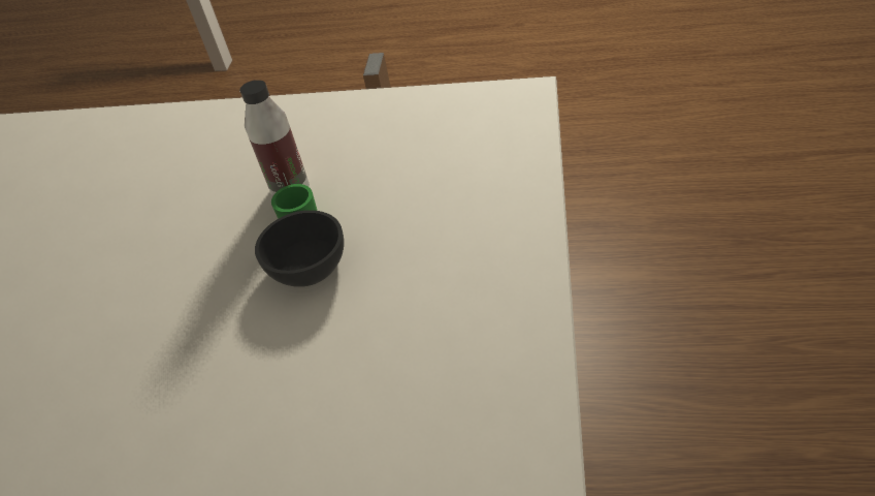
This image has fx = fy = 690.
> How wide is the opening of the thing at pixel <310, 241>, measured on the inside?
89 millimeters
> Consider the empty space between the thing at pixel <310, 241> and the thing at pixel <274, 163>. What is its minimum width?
74 millimeters
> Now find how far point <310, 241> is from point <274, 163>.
107 millimeters
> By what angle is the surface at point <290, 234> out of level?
67 deg
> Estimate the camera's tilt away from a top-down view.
45 deg
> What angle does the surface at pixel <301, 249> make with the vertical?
90 deg
